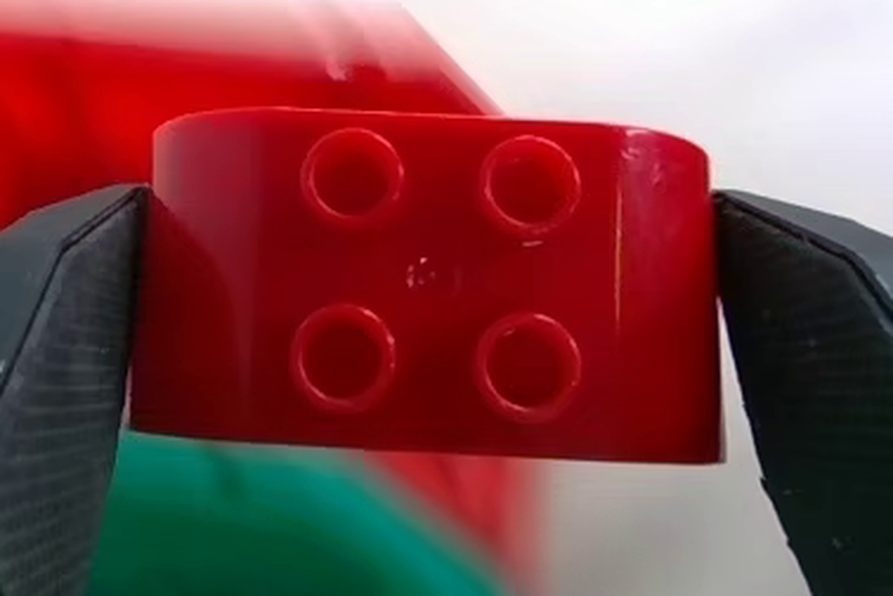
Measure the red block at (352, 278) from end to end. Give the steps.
Physical size ≈ 5.7 cm
Opposite edges: (145, 268), (714, 297)
Size in pixels = √((714 − 145)² + (297 − 268)²) = 570 px
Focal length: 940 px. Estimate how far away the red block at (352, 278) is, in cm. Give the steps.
Depth = focal length × physical size ÷ size in pixels = 940 × 5.7 ÷ 570 = 9.4 cm
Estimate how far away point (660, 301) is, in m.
0.088
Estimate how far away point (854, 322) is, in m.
0.072
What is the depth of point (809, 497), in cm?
7.9
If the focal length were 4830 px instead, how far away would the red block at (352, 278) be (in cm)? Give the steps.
Depth = focal length × physical size ÷ size in pixels = 4830 × 5.7 ÷ 570 = 48.3 cm
